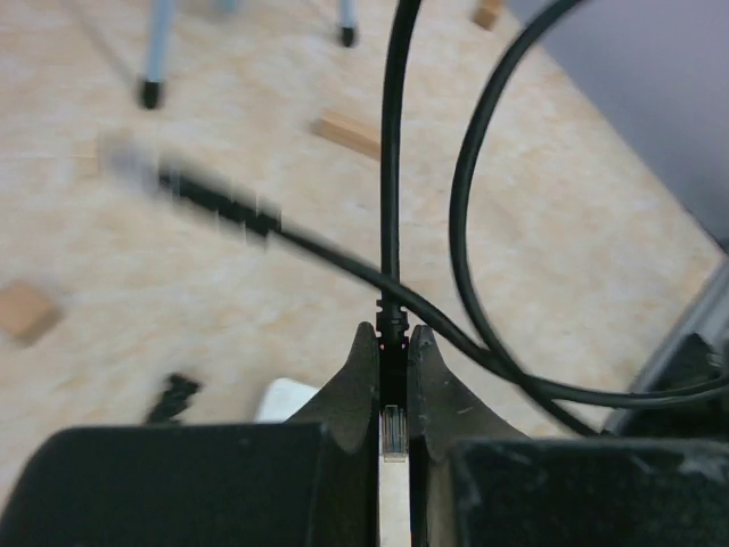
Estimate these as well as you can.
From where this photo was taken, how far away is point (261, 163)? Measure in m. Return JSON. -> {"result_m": 0.450}
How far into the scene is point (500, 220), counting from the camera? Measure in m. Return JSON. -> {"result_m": 0.506}
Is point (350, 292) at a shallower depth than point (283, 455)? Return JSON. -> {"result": false}
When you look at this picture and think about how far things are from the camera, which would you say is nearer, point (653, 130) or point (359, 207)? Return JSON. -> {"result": "point (359, 207)"}
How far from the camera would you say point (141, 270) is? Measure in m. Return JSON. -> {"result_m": 0.385}
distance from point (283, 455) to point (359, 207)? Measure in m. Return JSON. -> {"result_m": 0.435}
